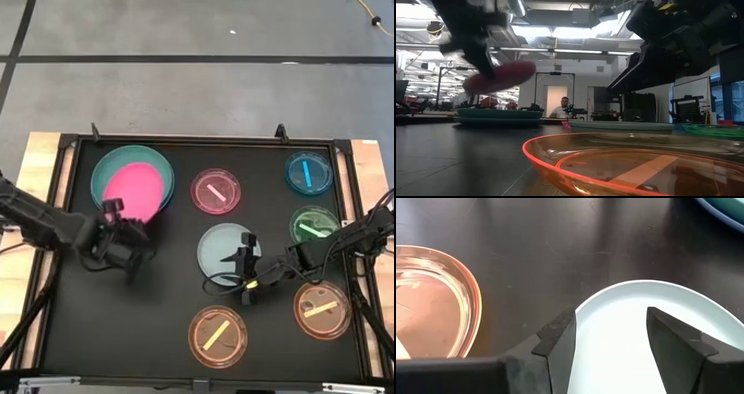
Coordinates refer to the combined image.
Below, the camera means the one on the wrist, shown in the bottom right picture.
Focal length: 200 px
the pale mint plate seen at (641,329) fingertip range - 8.4cm
